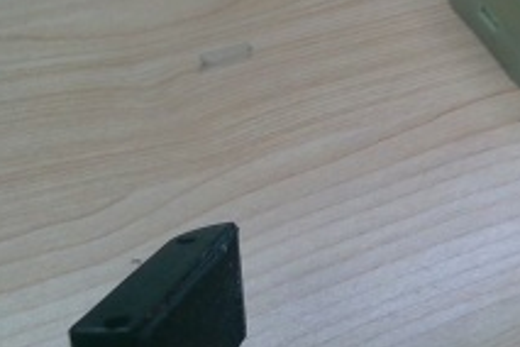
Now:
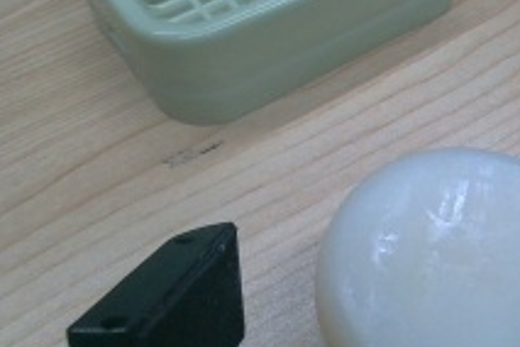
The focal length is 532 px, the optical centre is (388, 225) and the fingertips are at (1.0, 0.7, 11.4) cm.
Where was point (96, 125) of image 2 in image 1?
[463, 81]
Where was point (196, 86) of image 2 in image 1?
out of view
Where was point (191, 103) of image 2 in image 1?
out of view
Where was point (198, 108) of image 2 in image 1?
out of view
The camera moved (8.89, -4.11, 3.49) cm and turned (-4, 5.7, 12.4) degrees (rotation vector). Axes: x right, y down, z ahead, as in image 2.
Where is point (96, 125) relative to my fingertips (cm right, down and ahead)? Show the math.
In image 1: (463, 81)
Lens distortion: small
Without the rotation = (463, 81) rotated by (4, -5.7, -12.4) degrees = (374, 34)
Disparity in x = 374 - 96 = 278 px
Pixels from centre = 374 - 388 = -14 px
Depth = (focal length * move right - pixels from centre * move ahead) / disparity = (532 * 8.89 - (-14) * 3.49) / 278 = (4729.48 - (-48.86)) / 278 = 4778.34 / 278 = 17.2 cm
Right of the camera = (x - centre x) * depth / focal length = (96 - 388) * 17.2 / 532 = -9.4 cm
Down from the camera = (y - centre y) * depth / focal length = (125 - 225) * 17.2 / 532 = -3.2 cm
From the fingertips = (right, down, depth) - fingertips = (-9.4, -3.2, 17.2) - (1.0, 0.7, 11.4) = (-10.4, -3.9, 5.8) cm
Would the fingertips close on that exact spot? no
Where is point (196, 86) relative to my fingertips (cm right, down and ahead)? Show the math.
In image 1: out of view, so can't triangulate
Estimated depth ≈ 16.0 cm
Right of the camera = (x - centre x) * depth / focal length = (196 - 388) * 16.0 / 532 = -5.8 cm
Down from the camera = (y - centre y) * depth / focal length = (86 - 225) * 16.0 / 532 = -4.2 cm
From the fingertips = (right, down, depth) - fingertips = (-5.8, -4.2, 16.0) - (1.0, 0.7, 11.4) = (-6.8, -4.9, 4.6) cm
Would the fingertips close on that exact spot? no
